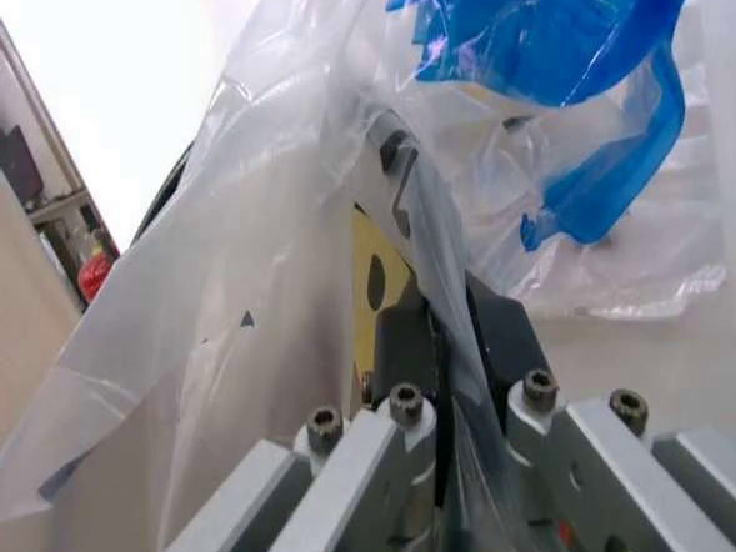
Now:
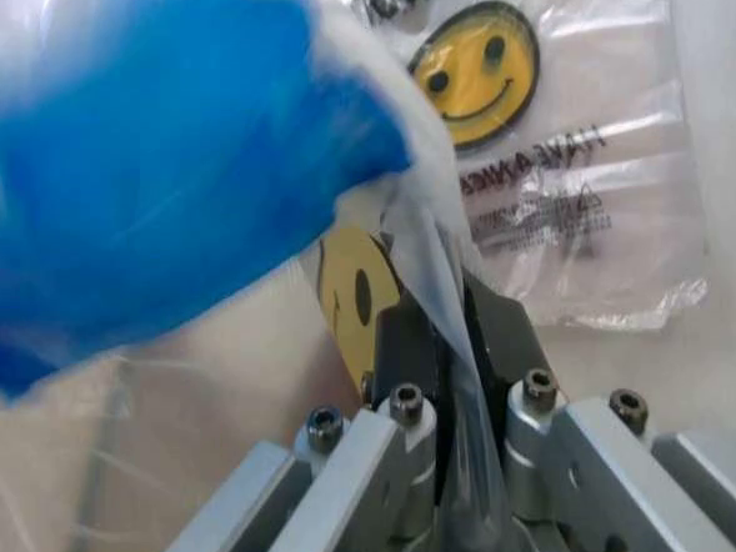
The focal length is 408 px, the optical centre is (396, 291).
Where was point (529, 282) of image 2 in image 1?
[542, 273]
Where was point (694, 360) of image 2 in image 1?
[702, 358]
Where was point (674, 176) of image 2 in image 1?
[695, 161]
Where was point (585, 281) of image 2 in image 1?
[601, 270]
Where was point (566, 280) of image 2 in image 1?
[581, 269]
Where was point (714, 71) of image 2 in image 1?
[732, 64]
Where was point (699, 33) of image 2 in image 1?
[718, 25]
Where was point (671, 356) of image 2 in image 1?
[679, 354]
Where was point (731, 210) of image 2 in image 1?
out of view
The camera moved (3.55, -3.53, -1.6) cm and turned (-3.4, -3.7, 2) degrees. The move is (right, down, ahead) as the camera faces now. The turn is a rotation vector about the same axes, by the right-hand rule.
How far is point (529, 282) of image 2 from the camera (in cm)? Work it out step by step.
In image 1: (542, 273)
Lens distortion: small
Corrected for the turn = (542, 273) rotated by (3.4, 3.7, -2) degrees = (572, 242)
Shift in x = 572 - 529 = 43 px
Pixels from centre = 572 - 396 = 176 px
Depth = (focal length × move right - pixels from centre × move ahead) / shift = (408 × 3.55 - 176 × (-1.6)) / 43 = (1448.4 - (-281.6)) / 43 = 1730 / 43 = 40.2 cm
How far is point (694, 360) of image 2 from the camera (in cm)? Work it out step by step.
In image 1: (702, 358)
Lens distortion: small, but non-square pixels can throw off triangulation
Depth by eye ≈ 39.4 cm
